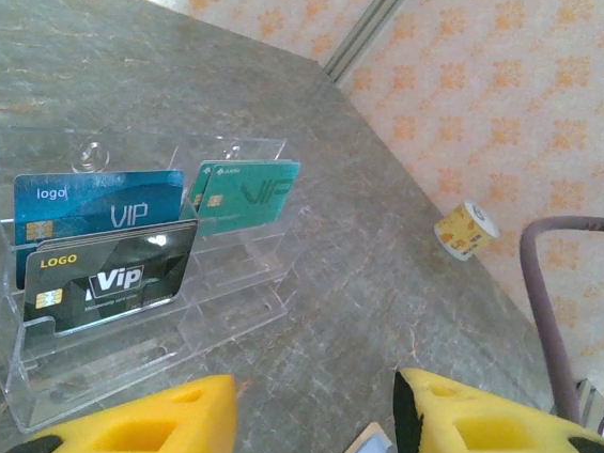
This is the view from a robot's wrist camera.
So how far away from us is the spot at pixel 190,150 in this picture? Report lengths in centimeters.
41 cm

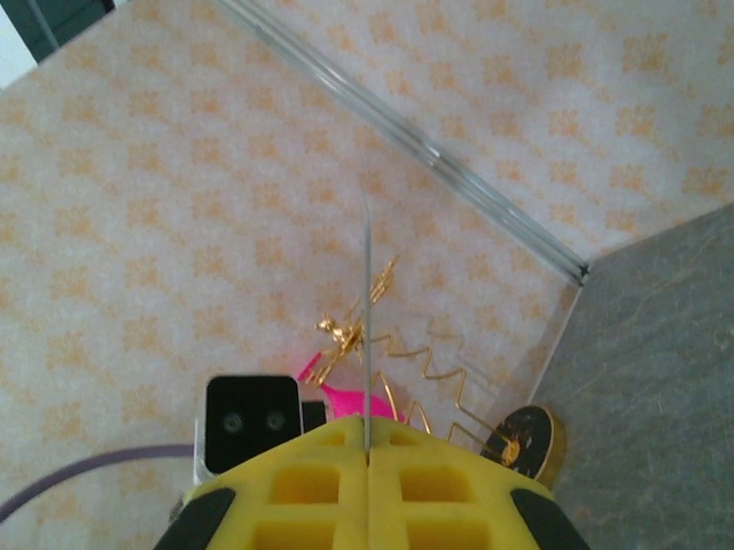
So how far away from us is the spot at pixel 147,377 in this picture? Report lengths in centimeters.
62 cm

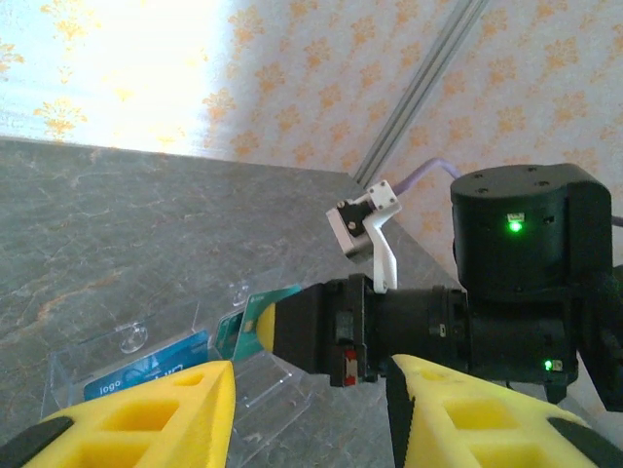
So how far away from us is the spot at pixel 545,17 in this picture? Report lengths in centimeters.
65 cm

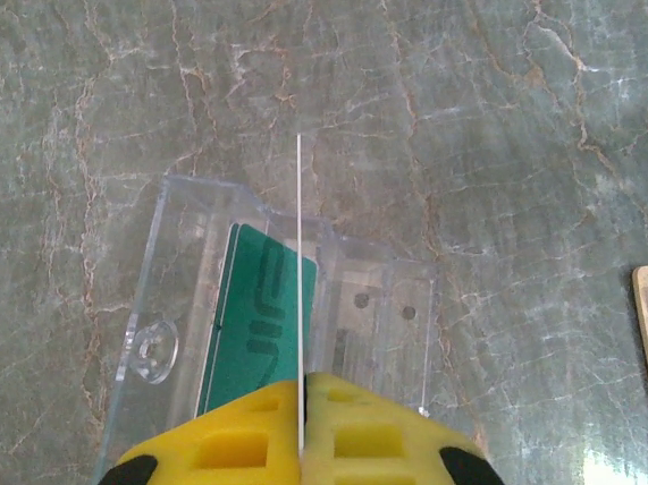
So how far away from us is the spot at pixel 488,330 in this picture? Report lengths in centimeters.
21 cm

